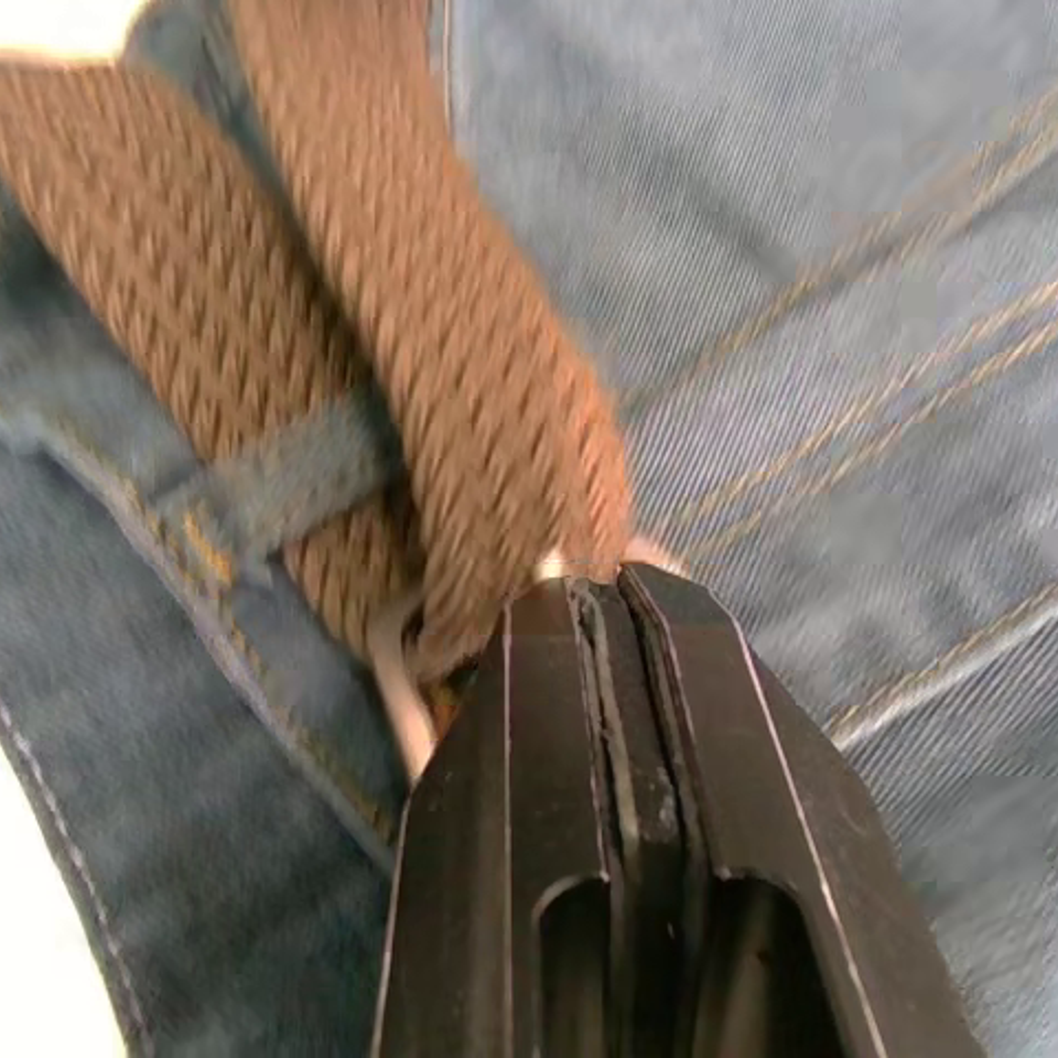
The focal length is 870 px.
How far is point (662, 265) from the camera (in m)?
0.162
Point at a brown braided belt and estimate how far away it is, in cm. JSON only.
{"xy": [252, 314], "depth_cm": 11.5}
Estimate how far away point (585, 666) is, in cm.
7.0
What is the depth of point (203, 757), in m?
0.104
